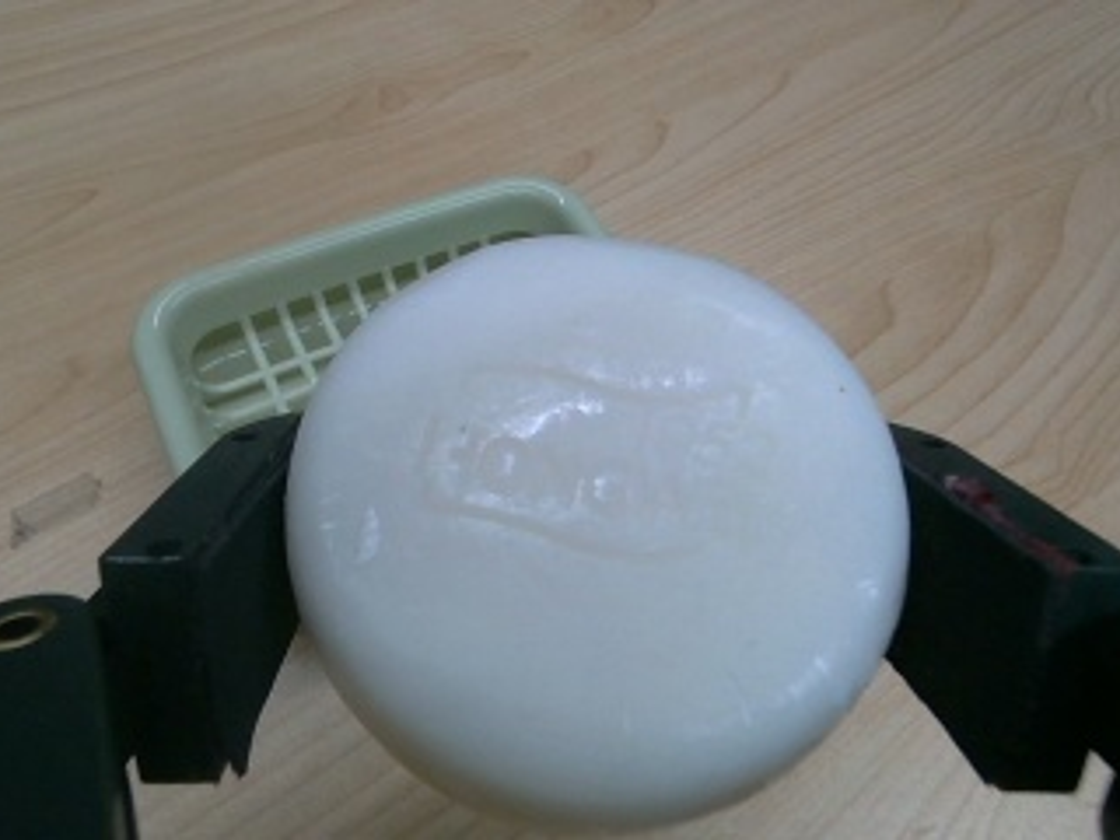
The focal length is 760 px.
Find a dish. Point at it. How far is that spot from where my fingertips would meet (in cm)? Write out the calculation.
Where the fingertips would meet: pixel (565, 471), depth ≈ 11.4 cm
Dish: pixel (267, 334), depth ≈ 19.6 cm
Ahead = object depth - fingertip depth = 19.6 - 11.4 = 8.2 cm
Right of the fingertips ≈ -7.0 cm
Down from the fingertips ≈ -3.0 cm
Total distance = √(ahead² + right² + down²) = √(8.2² + (-7.0)² + (-3.0)²) = 11.2 cm
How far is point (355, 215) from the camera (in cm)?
24.2
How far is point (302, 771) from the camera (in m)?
0.16
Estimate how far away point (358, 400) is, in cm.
7.8
